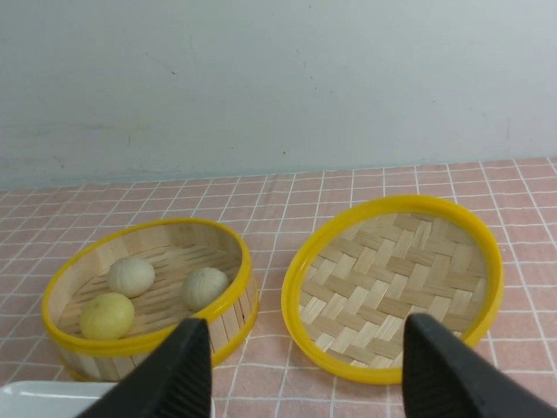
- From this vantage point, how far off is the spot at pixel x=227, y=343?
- 53.0 cm
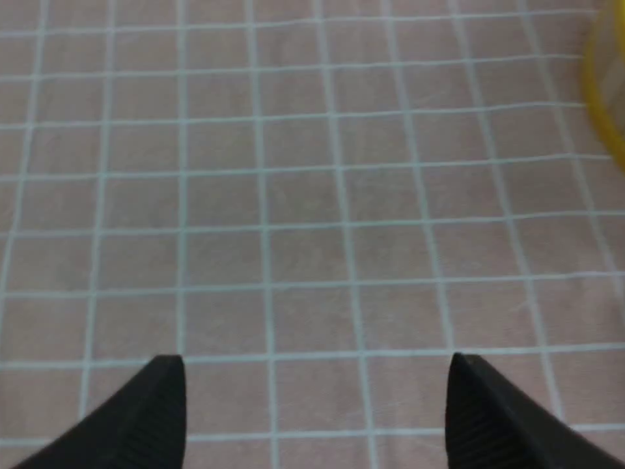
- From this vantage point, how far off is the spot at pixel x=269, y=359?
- 30.7 cm
